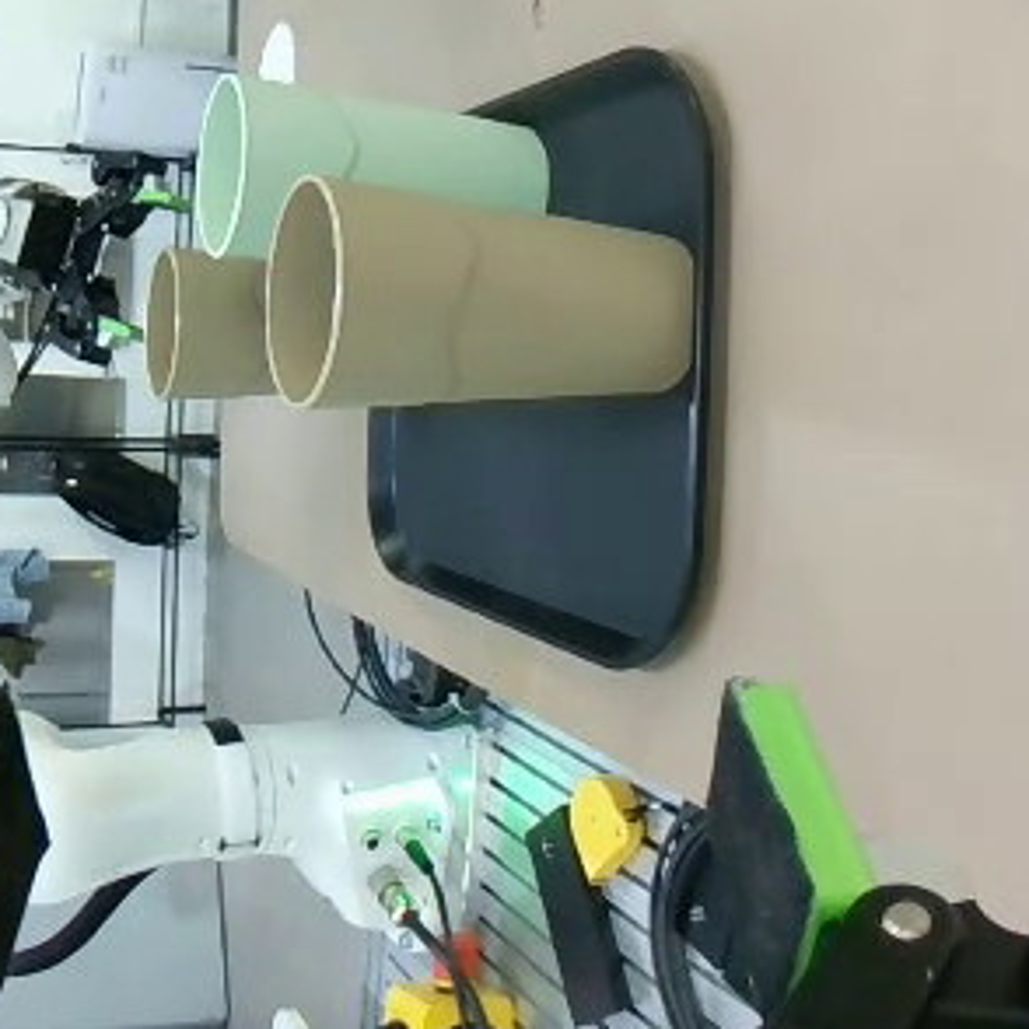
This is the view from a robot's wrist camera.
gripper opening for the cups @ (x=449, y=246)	71 millimetres
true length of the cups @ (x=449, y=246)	169 millimetres
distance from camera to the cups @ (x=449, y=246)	441 millimetres
